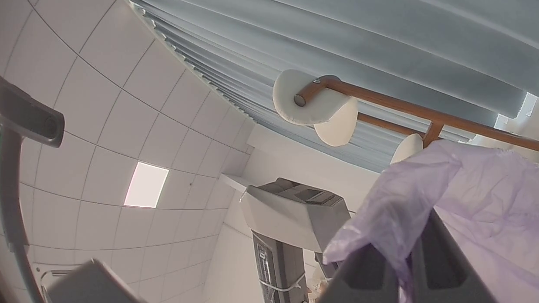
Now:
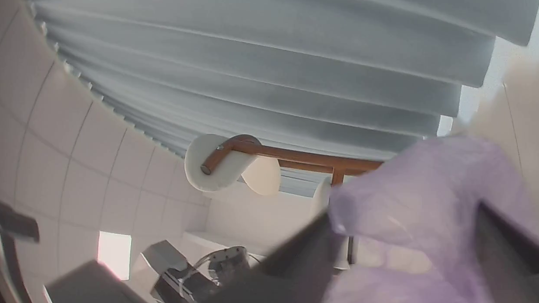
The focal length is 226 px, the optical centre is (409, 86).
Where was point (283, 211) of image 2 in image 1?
[322, 171]
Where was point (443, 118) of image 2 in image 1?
[529, 98]
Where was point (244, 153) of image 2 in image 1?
[338, 92]
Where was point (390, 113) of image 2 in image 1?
[477, 84]
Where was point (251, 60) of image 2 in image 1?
[353, 4]
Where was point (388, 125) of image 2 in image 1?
[473, 95]
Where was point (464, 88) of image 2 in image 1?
out of view
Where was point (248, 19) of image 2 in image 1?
out of view
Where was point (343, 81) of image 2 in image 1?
[447, 39]
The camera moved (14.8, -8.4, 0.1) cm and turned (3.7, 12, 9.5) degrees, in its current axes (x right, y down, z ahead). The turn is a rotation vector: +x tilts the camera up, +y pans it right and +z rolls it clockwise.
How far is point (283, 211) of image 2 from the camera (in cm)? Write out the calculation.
In image 1: (322, 171)
Lens distortion: too large to triangulate
Depth ≈ 311.0 cm
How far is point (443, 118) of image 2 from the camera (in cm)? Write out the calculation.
In image 1: (529, 98)
Lens distortion: too large to triangulate
Depth ≈ 87.7 cm
